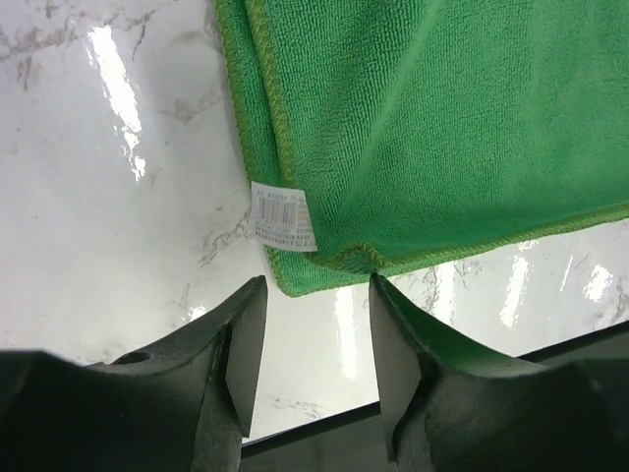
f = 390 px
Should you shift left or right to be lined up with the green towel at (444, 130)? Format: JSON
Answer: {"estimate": "right"}
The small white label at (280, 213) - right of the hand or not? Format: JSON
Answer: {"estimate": false}
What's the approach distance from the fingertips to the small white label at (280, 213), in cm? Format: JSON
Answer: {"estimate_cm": 2.8}
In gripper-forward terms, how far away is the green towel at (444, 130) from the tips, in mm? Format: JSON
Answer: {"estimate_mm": 61}
